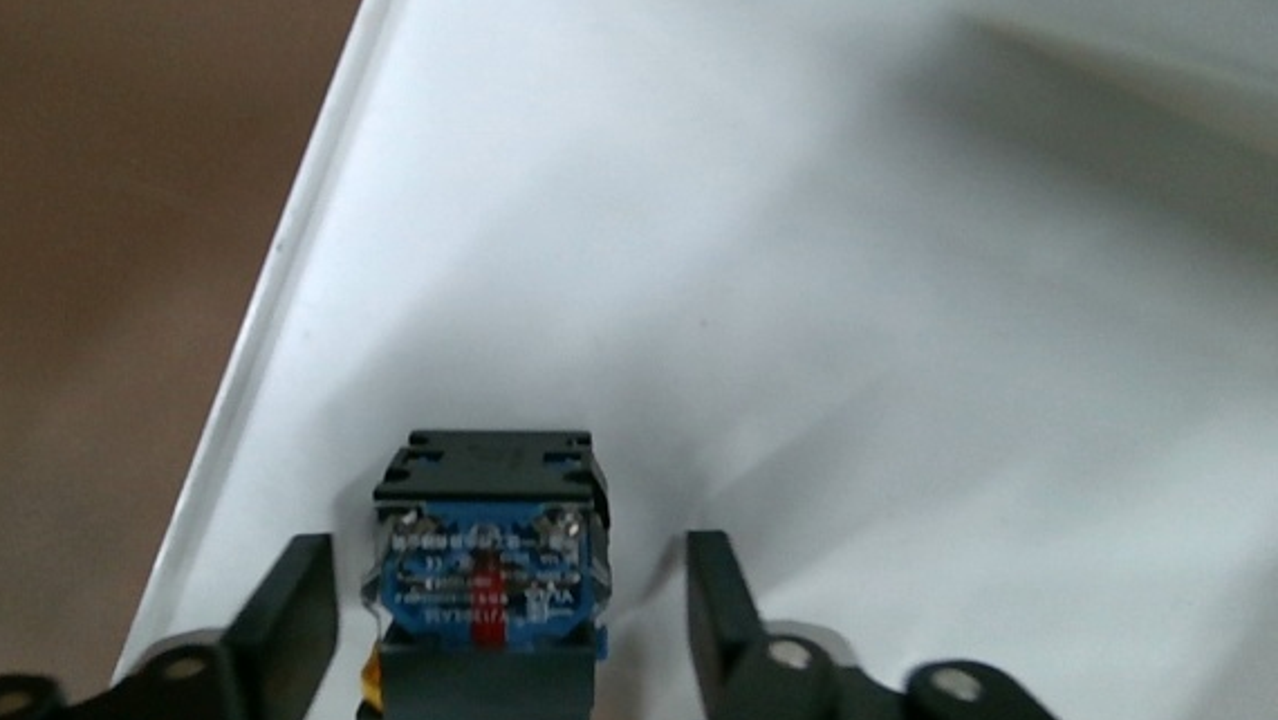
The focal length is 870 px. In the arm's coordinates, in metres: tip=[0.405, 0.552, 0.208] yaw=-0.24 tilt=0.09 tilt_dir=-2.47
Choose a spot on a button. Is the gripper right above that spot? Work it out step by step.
Button: pixel (489, 573)
Going straight down, the gripper lands at: (509, 566)
Offset right in the picture ~ 0.001 m
Offset up in the picture ~ 0.020 m
Picture right, in the arm's axes = (cos(yaw), sin(yaw)) = (cos(-0.24), sin(-0.24)) = (0.971, -0.238)
Picture up, in the arm's axes = (-sin(yaw), cos(yaw)) = (0.238, 0.971)
Move = offset right * picture right + offset up * picture up = 0.001 * (0.971, -0.238) + 0.020 * (0.238, 0.971) = (0.006, 0.019) m
New position = tip + move = (0.405, 0.552) + (0.006, 0.019) = (0.411, 0.571) m
Length of the move = sqrt(0.006**2 + 0.019**2) = 0.01992 m
Lined up (within 0.02 m)? 0.01992 < 0.02, so yes
